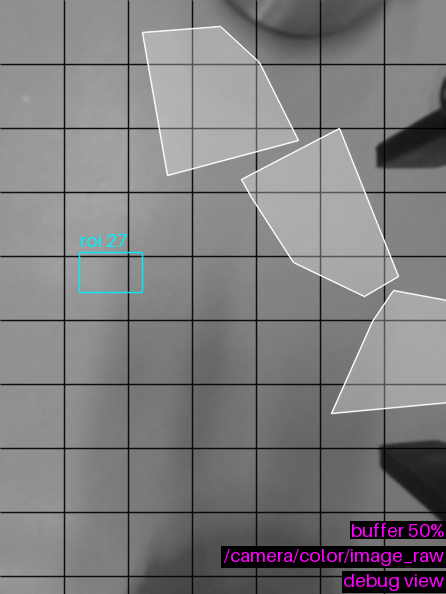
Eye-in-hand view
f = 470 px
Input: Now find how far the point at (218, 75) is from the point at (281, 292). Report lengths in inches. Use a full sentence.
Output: Measured in 3D, the distance from the point at (281, 292) to the point at (218, 75) is 9.4 inches.
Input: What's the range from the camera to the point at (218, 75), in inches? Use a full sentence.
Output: The estimated depth of the point at (218, 75) from the camera is 18.8 inches.
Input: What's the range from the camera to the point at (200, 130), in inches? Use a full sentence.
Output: In this image, the depth of the point at (200, 130) is roughly 18.8 inches.
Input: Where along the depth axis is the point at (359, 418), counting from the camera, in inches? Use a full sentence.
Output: The depth of the point at (359, 418) is 21.4 inches.
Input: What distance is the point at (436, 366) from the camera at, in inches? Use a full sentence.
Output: The range from the camera to the point at (436, 366) is 22.2 inches.
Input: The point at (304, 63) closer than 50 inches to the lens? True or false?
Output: True
